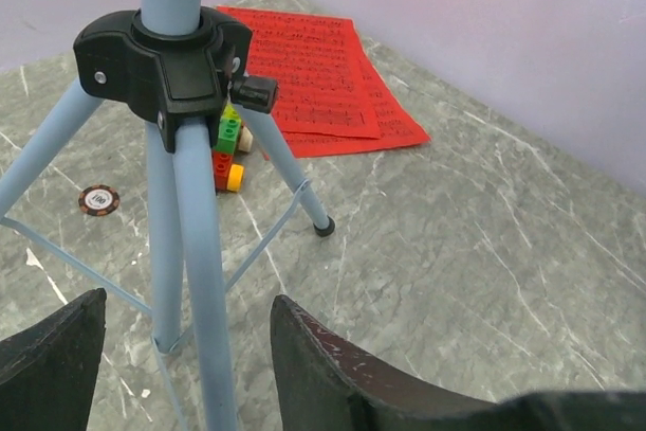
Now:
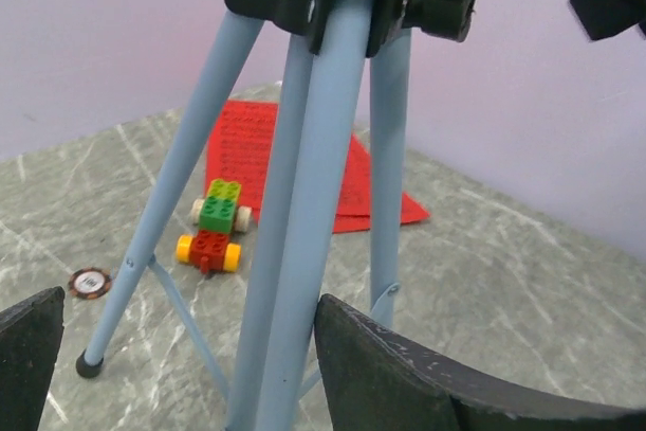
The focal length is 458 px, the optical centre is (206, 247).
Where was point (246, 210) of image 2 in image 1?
[249, 131]
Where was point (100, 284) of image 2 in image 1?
[109, 201]
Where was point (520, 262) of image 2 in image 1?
[511, 187]
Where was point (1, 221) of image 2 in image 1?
[8, 137]
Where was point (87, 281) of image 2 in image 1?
[96, 198]
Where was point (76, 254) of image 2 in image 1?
[84, 171]
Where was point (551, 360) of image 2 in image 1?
[524, 281]
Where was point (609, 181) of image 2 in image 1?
[613, 108]
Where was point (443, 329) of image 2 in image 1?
[429, 251]
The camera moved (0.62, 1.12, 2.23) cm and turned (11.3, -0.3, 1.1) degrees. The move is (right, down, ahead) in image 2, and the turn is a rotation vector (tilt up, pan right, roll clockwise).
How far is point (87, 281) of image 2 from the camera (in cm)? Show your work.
Match in image 1: (96, 198)
Lens distortion: small
Without the rotation = (96, 198) rotated by (-11.3, 0.3, -1.1) degrees = (99, 291)
Disparity in x = 99 − 87 = 12 px
Pixels from centre = 99 − 206 = -107 px
Depth = (focal length × move right − pixels from centre × move ahead) ÷ disparity = (458 × 0.62 − (-107) × 2.23) ÷ 12 = (283.96 − (-238.61)) ÷ 12 = 522.57 ÷ 12 = 43.5 cm
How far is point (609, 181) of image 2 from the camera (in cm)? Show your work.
Match in image 1: (613, 108)
Lens distortion: too large to triangulate
Estimated depth ≈ 53.7 cm
